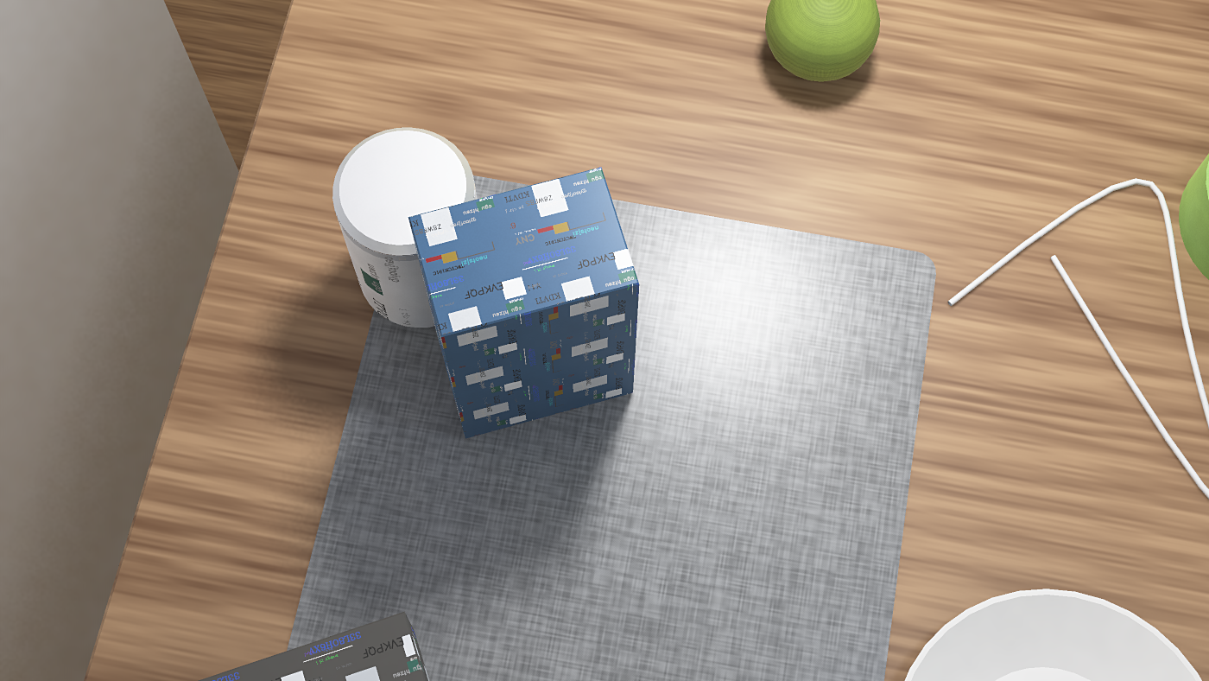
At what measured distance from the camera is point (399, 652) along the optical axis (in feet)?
2.792

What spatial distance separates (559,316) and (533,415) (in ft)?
0.445

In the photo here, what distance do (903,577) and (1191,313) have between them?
234 mm

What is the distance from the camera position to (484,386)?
0.873m

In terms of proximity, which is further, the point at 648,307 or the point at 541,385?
the point at 648,307

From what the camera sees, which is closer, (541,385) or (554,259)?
(554,259)

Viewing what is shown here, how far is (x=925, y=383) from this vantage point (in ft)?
3.139

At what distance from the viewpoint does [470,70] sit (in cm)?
102.8

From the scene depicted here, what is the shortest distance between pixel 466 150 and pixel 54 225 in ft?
1.514

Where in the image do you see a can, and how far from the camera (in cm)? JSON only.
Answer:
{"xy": [382, 209], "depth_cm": 87.1}

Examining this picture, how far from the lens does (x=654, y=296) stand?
38.32 inches

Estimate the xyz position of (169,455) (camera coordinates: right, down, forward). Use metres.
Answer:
(-0.242, 0.064, 0.940)

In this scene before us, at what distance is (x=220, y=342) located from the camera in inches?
37.96

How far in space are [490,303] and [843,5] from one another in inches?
12.33

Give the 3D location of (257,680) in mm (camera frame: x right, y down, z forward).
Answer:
(-174, 170, 845)

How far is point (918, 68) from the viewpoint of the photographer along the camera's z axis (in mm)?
1030

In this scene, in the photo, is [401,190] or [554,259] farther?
[401,190]

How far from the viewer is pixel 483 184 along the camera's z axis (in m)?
0.999
